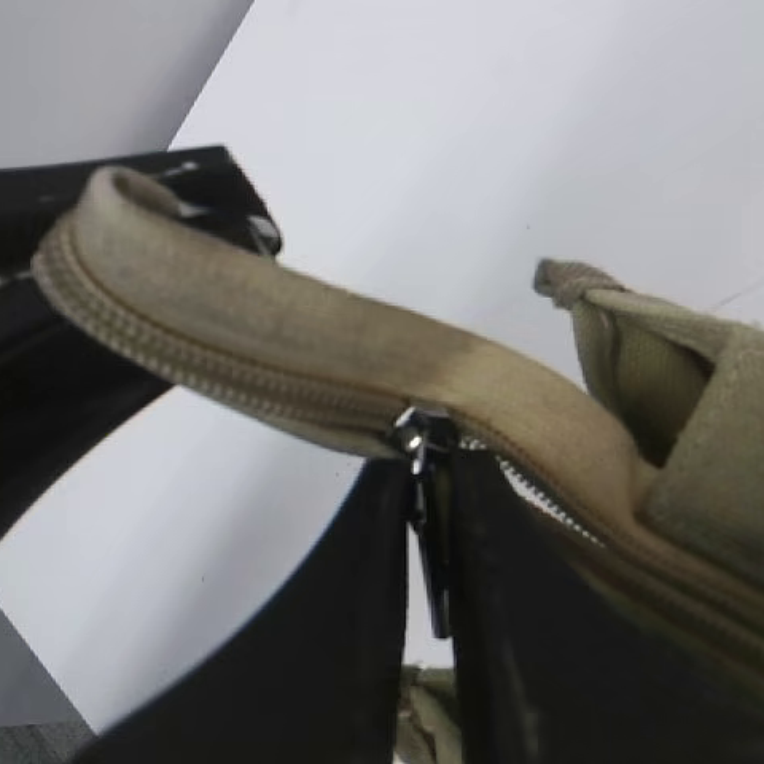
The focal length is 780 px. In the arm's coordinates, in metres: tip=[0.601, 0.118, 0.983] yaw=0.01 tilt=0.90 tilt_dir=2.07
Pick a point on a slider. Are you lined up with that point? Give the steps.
Slider: pixel (413, 435)
Going straight down, the gripper lands at: (713, 578)
Offset right in the picture: about 0.004 m
Offset up in the picture: about 0.010 m
Picture right, in the arm's axes = (cos(yaw), sin(yaw)) = (cos(0.01), sin(0.01)) = (1.000, 0.010)
Picture up, in the arm's axes = (-sin(yaw), cos(yaw)) = (-0.010, 1.000)
Move = offset right * picture right + offset up * picture up = 0.004 * (1.000, 0.010) + 0.010 * (-0.010, 1.000) = (0.004, 0.010) m
New position = tip + move = (0.601, 0.118) + (0.004, 0.010) = (0.605, 0.128) m
Length of the move = sqrt(0.004^2 + 0.010^2) = 0.011 m
Lined up (within 0.02 m)? 0.011 < 0.02, so yes
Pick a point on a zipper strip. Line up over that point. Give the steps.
Zipper strip: pixel (247, 341)
Going straight down, the gripper lands at: (713, 578)
Offset right in the picture: about -0.009 m
Offset up in the picture: about 0.021 m
Picture right, in the arm's axes = (cos(yaw), sin(yaw)) = (cos(0.01), sin(0.01)) = (1.000, 0.010)
Picture up, in the arm's axes = (-sin(yaw), cos(yaw)) = (-0.010, 1.000)
Move = offset right * picture right + offset up * picture up = -0.009 * (1.000, 0.010) + 0.021 * (-0.010, 1.000) = (-0.009, 0.021) m
New position = tip + move = (0.601, 0.118) + (-0.009, 0.021) = (0.592, 0.139) m
Length of the move = sqrt((-0.009)^2 + 0.021^2) = 0.023 m
Lined up before the move (within 0.02 m)? 0.023 >= 0.02, so no
